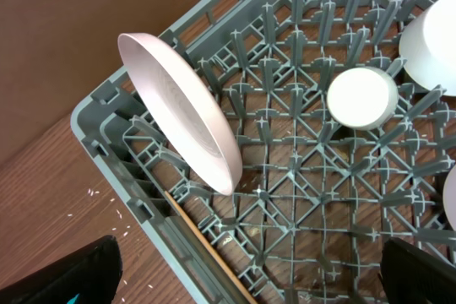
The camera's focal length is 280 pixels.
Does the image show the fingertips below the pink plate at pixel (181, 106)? yes
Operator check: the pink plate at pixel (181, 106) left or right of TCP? left
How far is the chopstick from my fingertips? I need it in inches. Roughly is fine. 11
